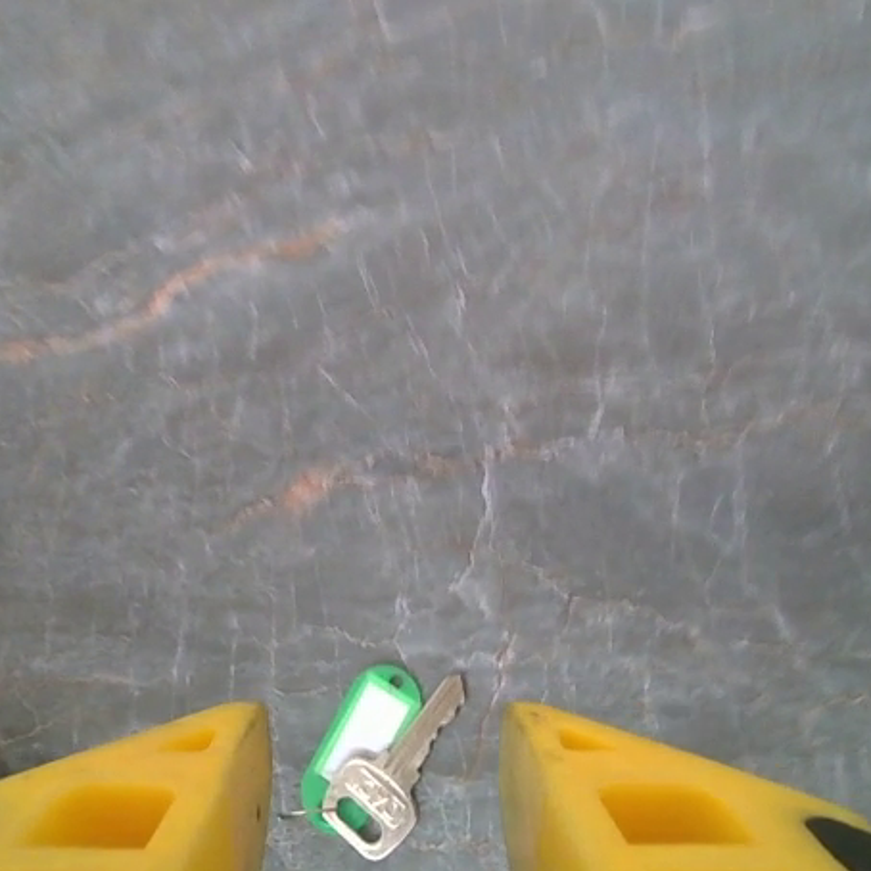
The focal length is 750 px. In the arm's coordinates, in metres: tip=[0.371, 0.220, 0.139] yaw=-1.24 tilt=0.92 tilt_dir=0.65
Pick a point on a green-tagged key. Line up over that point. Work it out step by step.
Green-tagged key: at (382, 705)
Going straight down, the gripper lands at: (557, 755)
Error right in the image ≈ -0.048 m
Error up in the image ≈ 0.014 m
Image right, in the arm's axes = (cos(yaw), sin(yaw)) = (cos(-1.24), sin(-1.24)) = (0.325, -0.946)
Image up, in the arm's axes = (-sin(yaw), cos(yaw)) = (0.946, 0.325)
Move = error right · image right + error up · image up = -0.048 · (0.325, -0.946) + 0.014 · (0.946, 0.325) = (-0.002, 0.050) m
Target = tip + move = (0.371, 0.220) + (-0.002, 0.050) = (0.369, 0.270) m
Length of the move = √((-0.002)² + 0.050²) = 0.050 m
Already lined up (within 0.02 m)? 0.050 ≥ 0.02, so no
